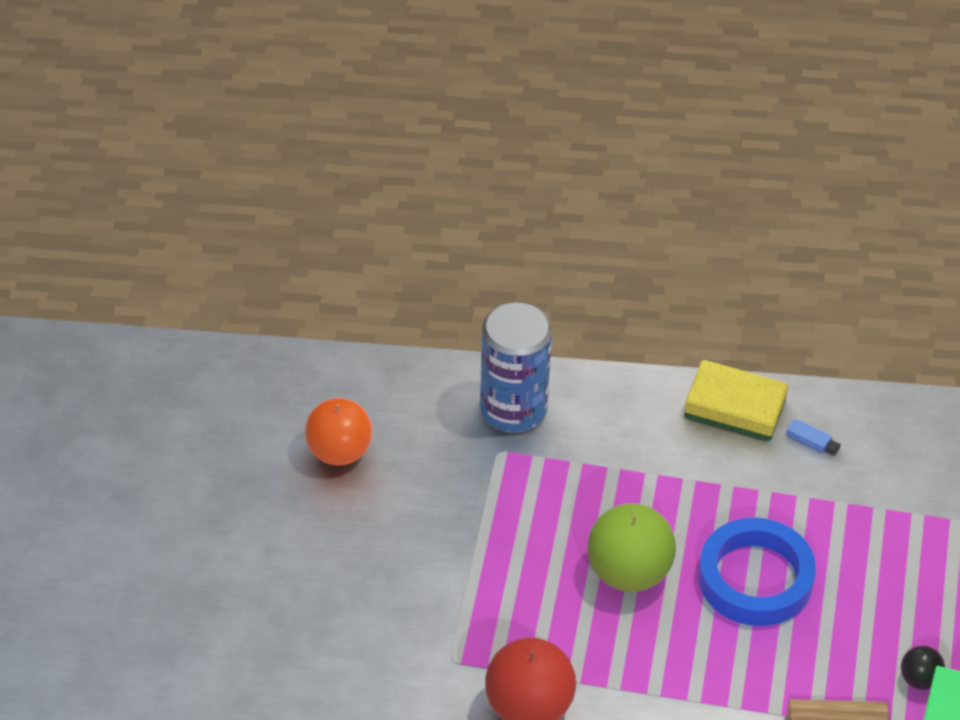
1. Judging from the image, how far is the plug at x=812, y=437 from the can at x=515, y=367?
30cm.
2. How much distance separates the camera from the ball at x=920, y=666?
252cm.
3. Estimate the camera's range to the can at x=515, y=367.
266cm.
